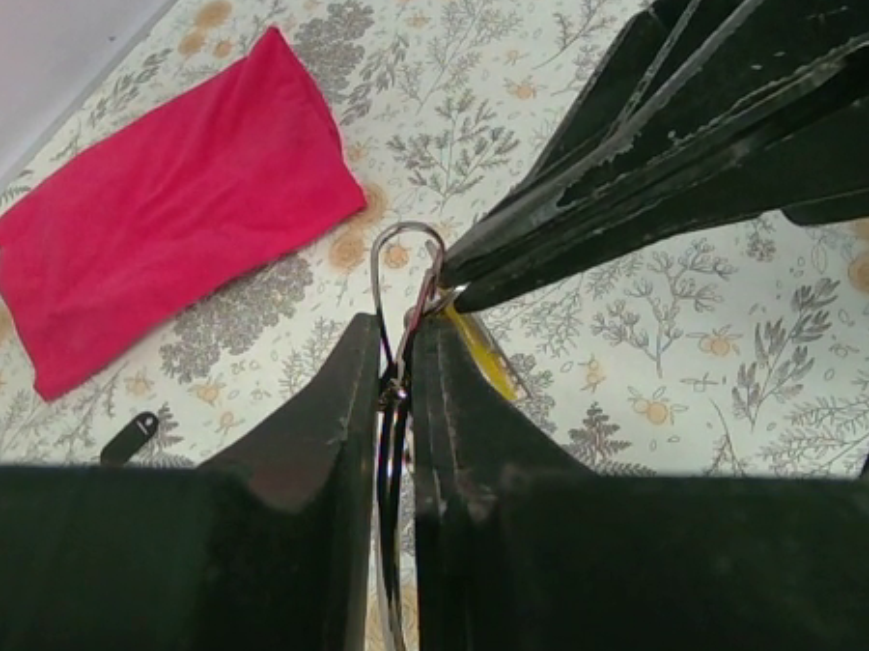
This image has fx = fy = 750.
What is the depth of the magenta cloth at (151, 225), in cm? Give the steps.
True size ≈ 29.4 cm
Edges: (14, 316), (327, 111)
Apparent size = sqrt((327 - 14)^2 + (316 - 111)^2) = 374 px
Depth = focal length * true size / apparent size = 750 * 29.4 / 374 = 59.0 cm
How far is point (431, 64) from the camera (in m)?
0.637
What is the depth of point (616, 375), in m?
0.468
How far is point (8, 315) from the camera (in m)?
0.614
